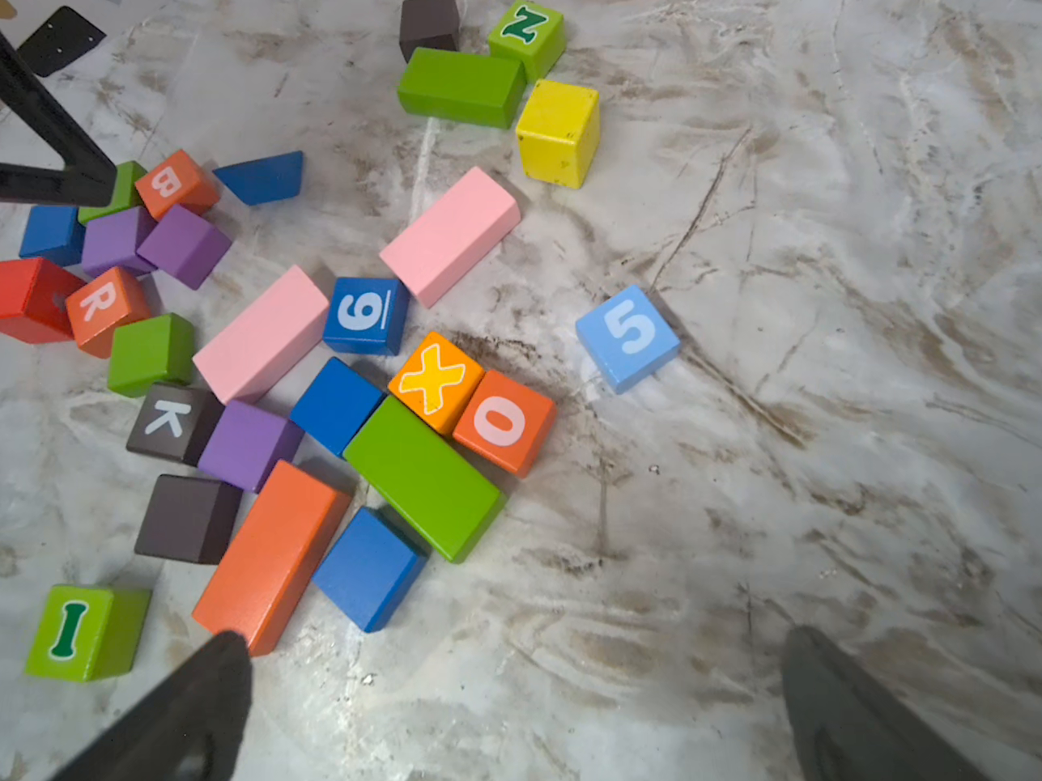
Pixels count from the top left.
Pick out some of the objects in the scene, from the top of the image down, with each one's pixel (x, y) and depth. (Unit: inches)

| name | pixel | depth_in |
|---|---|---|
| green block | [530, 34] | 10.6 |
| green block | [477, 89] | 10.5 |
| yellow block | [558, 127] | 9.2 |
| orange block | [179, 180] | 11.0 |
| blue block | [257, 181] | 10.6 |
| purple cube | [184, 244] | 10.3 |
| pink rectangular block | [435, 252] | 9.4 |
| orange block | [115, 299] | 10.2 |
| blue block | [366, 316] | 9.1 |
| pink rectangular block | [284, 324] | 9.3 |
| blue block | [627, 337] | 8.3 |
| green block | [146, 353] | 9.6 |
| blue block | [338, 402] | 8.7 |
| orange block | [505, 422] | 8.1 |
| purple cube | [247, 441] | 8.7 |
| green block | [450, 503] | 7.8 |
| blue block | [369, 570] | 7.7 |
| orange block | [257, 586] | 7.8 |
| green block | [84, 634] | 7.8 |

